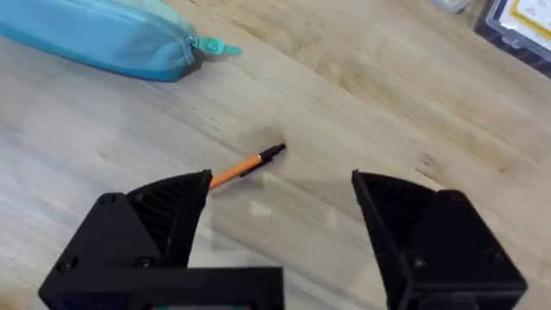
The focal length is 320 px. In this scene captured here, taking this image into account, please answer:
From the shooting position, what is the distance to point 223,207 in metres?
0.37

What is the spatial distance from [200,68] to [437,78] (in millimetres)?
303

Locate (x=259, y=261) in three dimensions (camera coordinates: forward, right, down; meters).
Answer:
(0.367, -0.023, 0.129)

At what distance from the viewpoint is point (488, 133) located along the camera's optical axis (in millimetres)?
410

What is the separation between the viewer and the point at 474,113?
411mm

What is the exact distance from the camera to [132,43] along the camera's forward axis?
30.8 centimetres

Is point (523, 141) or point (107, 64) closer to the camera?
point (107, 64)

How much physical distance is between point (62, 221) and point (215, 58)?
9.94 inches

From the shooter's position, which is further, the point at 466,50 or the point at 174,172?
the point at 466,50

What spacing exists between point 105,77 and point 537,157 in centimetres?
55.3

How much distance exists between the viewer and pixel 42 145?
352 mm

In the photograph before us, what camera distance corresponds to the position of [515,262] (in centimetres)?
39.9

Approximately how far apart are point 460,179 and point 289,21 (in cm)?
29.4

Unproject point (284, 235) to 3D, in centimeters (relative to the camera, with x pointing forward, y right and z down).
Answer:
(37.2, 0.6, 10.1)

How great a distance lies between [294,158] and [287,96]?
7.7 centimetres

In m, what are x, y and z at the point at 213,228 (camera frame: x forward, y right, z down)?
(0.364, -0.077, 0.091)

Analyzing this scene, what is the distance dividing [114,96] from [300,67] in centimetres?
22.2

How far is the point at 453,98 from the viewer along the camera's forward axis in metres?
0.41

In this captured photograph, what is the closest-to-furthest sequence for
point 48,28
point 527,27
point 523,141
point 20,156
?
1. point 48,28
2. point 20,156
3. point 527,27
4. point 523,141

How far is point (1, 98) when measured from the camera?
351mm

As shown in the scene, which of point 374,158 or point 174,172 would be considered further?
point 374,158

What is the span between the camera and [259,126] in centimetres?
37.9

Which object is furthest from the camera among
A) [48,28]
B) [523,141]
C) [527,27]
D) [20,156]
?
[523,141]
